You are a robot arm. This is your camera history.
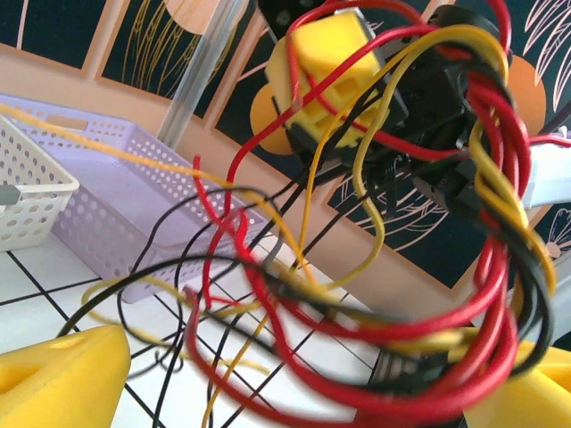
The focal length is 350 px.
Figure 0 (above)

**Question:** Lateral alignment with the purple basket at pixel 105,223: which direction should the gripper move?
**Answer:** Left.

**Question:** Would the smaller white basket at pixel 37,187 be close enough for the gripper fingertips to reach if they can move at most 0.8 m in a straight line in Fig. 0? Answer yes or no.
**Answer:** Yes.

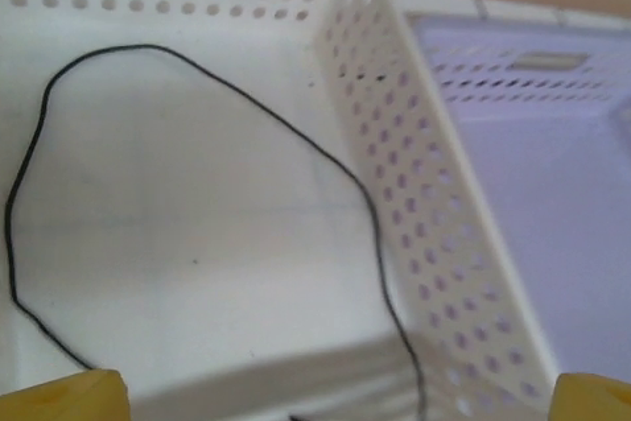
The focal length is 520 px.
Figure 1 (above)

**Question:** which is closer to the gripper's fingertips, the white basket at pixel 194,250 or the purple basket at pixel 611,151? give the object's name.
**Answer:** The white basket.

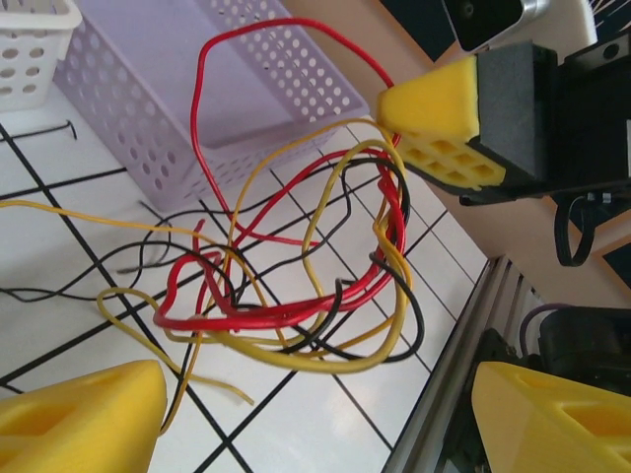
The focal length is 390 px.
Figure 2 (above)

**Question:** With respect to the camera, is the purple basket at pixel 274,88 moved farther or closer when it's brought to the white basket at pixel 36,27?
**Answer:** Closer.

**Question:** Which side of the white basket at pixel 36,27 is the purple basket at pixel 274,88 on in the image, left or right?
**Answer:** Right.

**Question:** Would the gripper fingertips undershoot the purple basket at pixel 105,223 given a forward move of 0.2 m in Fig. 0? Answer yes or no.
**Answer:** Yes.

